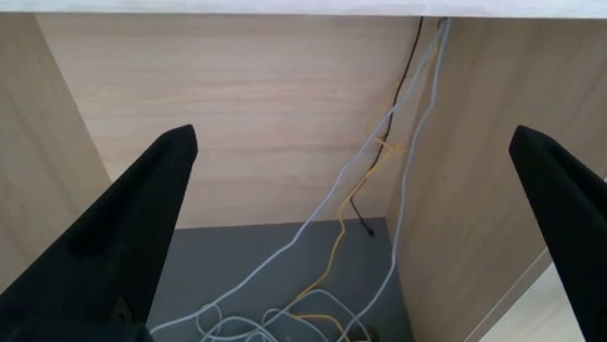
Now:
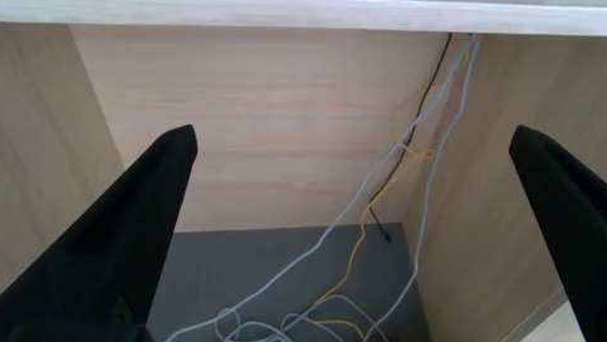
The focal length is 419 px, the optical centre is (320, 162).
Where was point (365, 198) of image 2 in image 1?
[343, 192]
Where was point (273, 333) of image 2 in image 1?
[254, 328]
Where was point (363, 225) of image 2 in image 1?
[343, 220]
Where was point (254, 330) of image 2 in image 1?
[235, 324]
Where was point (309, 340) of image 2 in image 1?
[290, 334]
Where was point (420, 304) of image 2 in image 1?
[401, 297]
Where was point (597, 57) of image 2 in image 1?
[549, 45]
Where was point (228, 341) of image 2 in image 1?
[209, 336]
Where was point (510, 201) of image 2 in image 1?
[477, 192]
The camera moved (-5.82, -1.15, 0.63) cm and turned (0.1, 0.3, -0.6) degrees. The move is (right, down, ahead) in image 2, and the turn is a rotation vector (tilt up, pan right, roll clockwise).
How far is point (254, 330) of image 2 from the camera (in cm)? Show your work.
In image 1: (235, 324)
Lens distortion: small
Without the rotation = (235, 324) rotated by (-0.1, -0.3, 0.6) degrees = (231, 324)
Parallax in x = 231 - 254 = -23 px
Pixels from centre = 231 - 320 = -89 px
Depth = (focal length * move right - pixels from centre * move ahead) / parallax = (419 * (-5.82) - (-89) * 0.63) / (-23) = (-2438.58 - (-56.07)) / (-23) = -2382.51 / (-23) = 103.6 cm
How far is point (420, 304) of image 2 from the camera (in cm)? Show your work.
In image 1: (401, 297)
Lens distortion: small
Without the rotation = (401, 297) rotated by (-0.1, -0.3, 0.6) degrees = (397, 299)
Parallax in x = 397 - 420 = -23 px
Pixels from centre = 397 - 320 = 77 px
Depth = (focal length * move right - pixels from centre * move ahead) / parallax = (419 * (-5.82) - 77 * 0.63) / (-23) = (-2438.58 - 48.51) / (-23) = -2487.09 / (-23) = 108.1 cm
